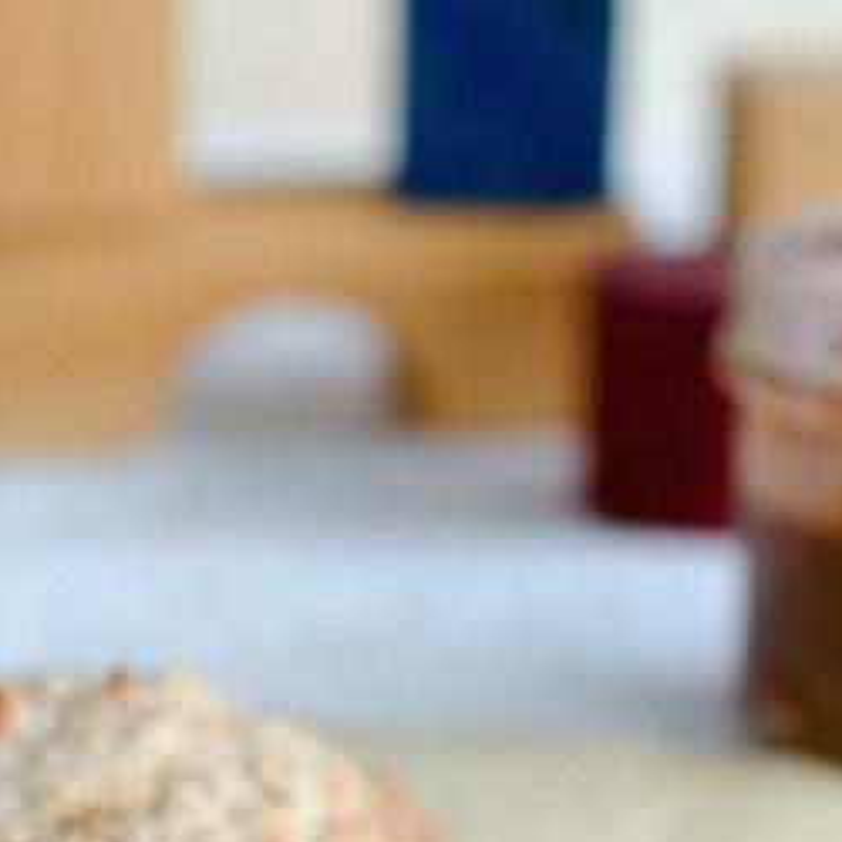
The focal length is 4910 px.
(1) Is distance camera to the red wooden block at x=658, y=392 smaller than 33 centimeters?
Solution: no
(2) Work out how far the natural wood block at x=271, y=244 is from the camera's viewpoint. Use cm. Roughly is fine. Leave out the unit.
Solution: 72
(3) Guess how far the spot at x=540, y=375 is from the lens. Use cm. Roughly is fine. Leave out the unit.
Solution: 74
(4) What is the Euclidean distance between the natural wood block at x=271, y=244 and the red wooden block at x=658, y=392? Use cm. Roughly is fine. Leave out the unit.
Solution: 7
